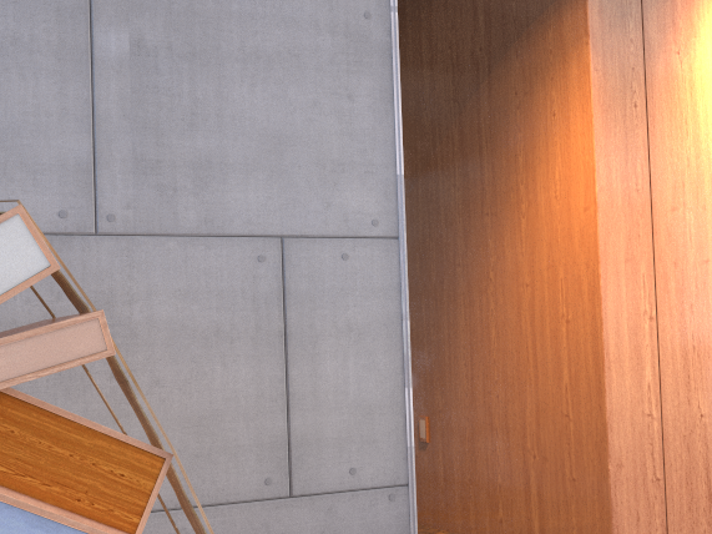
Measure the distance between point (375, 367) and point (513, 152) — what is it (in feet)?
5.81

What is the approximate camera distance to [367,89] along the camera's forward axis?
10.3 feet

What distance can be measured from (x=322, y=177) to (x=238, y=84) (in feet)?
1.11

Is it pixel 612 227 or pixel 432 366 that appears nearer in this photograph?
pixel 612 227

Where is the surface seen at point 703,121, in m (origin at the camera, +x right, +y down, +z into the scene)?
(1.37, -0.57, 4.36)

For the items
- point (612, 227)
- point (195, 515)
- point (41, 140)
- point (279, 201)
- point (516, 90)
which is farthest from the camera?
point (516, 90)

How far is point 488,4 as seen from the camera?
473 cm

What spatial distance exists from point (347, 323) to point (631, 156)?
1.66 meters

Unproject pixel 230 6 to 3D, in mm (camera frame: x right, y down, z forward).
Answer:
(-336, -692, 2959)

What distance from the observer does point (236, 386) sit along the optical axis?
9.45ft

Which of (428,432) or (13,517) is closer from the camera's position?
(13,517)

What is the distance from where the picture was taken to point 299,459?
2.95 m

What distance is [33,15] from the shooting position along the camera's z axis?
2719 mm

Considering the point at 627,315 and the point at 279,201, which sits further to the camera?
the point at 627,315

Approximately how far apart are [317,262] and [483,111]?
77.8 inches

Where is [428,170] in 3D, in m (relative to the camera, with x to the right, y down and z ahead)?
(0.34, -0.45, 5.17)

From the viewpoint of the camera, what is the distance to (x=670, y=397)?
4.18 m

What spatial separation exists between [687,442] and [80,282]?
2525 millimetres

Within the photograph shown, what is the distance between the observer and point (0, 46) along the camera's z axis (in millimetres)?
2677

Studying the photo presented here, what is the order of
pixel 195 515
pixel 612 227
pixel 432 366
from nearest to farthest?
pixel 195 515 → pixel 612 227 → pixel 432 366

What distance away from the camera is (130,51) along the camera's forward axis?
282 centimetres

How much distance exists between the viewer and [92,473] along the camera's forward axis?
202 cm

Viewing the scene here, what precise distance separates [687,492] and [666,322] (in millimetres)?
650
